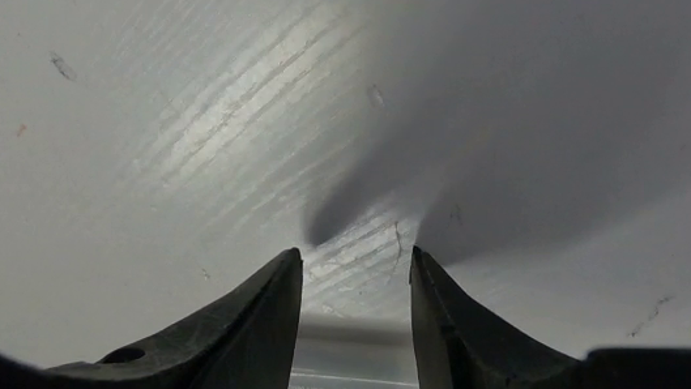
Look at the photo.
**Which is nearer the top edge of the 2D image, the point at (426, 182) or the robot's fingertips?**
The point at (426, 182).

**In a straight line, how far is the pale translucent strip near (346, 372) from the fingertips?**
5.2 centimeters.

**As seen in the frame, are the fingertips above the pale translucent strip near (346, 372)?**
Yes.

